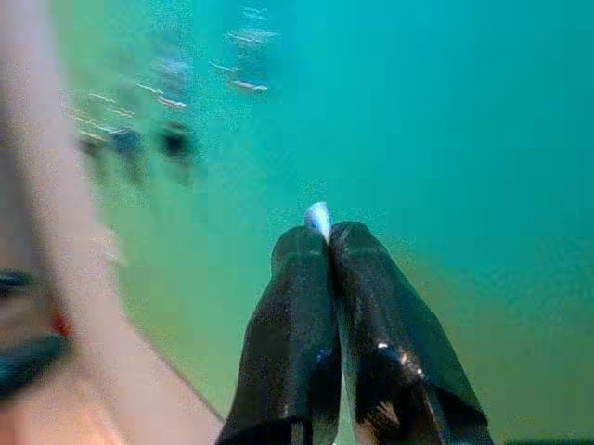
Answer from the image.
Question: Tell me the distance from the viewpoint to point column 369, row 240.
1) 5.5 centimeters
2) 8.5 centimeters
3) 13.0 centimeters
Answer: 2

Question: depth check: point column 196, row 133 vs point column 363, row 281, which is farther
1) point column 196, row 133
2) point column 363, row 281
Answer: 1

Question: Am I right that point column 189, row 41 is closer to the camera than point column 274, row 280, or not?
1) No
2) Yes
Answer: 1

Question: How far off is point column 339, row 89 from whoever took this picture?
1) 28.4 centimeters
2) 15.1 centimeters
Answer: 2

